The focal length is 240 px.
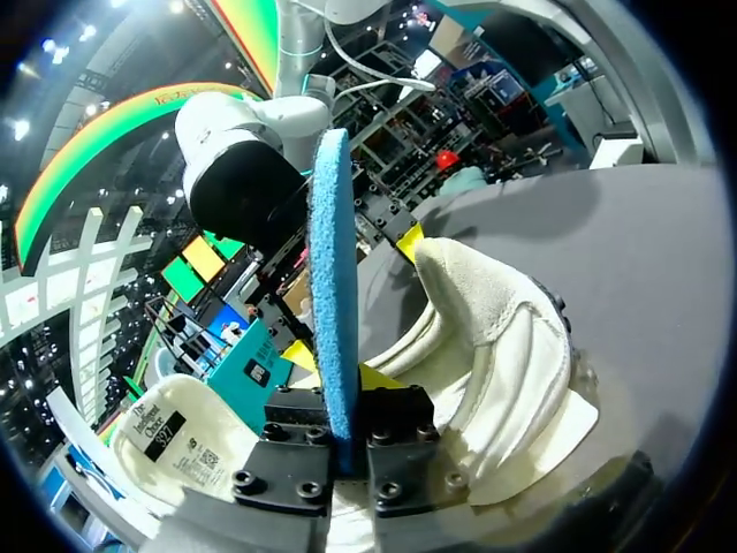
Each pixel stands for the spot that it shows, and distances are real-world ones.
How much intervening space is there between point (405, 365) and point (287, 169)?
0.452 feet

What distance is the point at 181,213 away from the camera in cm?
509.5

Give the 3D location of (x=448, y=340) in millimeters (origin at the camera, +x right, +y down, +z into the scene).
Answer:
(44, 32, 113)

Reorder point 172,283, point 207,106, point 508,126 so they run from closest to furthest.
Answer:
point 207,106, point 508,126, point 172,283

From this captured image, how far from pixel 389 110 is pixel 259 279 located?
2.478 metres

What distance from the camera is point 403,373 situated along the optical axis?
125 millimetres

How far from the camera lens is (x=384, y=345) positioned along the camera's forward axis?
1.044 feet

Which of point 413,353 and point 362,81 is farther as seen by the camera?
point 362,81

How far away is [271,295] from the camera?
17.5 cm

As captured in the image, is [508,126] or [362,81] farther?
[508,126]

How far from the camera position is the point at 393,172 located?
87.51 inches

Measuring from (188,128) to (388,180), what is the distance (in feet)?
7.339

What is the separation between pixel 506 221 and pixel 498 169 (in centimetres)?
273.2

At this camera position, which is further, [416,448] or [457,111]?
[457,111]

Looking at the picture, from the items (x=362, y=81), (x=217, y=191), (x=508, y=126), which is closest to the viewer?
(x=217, y=191)

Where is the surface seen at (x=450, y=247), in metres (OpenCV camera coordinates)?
(0.032, -0.010, 0.083)

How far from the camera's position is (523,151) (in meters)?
2.357

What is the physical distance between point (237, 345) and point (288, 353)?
14.63 inches

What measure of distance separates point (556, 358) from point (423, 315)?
70 millimetres

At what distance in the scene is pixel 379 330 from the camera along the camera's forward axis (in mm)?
364

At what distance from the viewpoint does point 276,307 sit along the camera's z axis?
169mm

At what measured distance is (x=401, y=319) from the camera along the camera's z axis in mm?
334

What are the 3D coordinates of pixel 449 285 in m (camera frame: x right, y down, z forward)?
(0.032, 0.003, 0.084)
